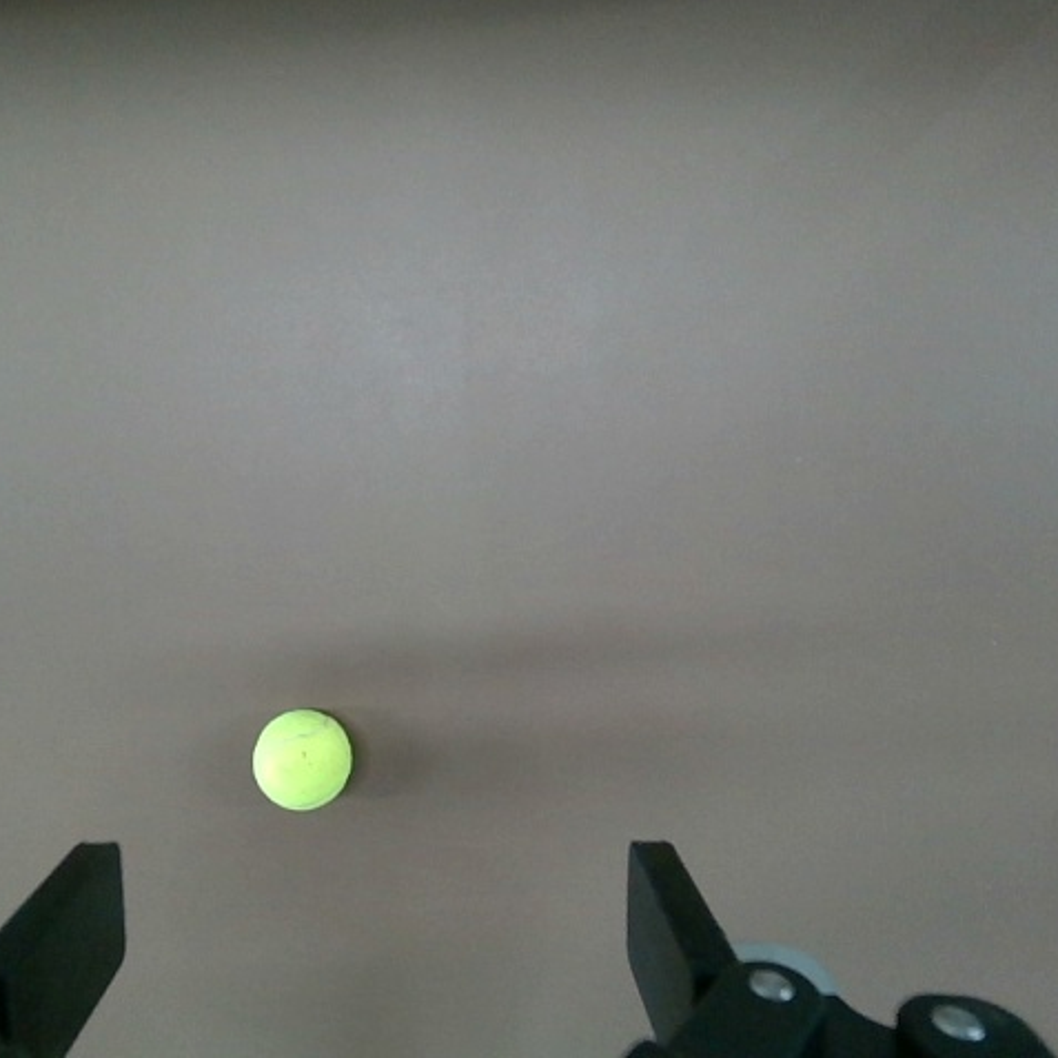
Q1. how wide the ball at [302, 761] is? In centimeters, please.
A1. 6.7

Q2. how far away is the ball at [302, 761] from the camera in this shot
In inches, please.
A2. 22.2

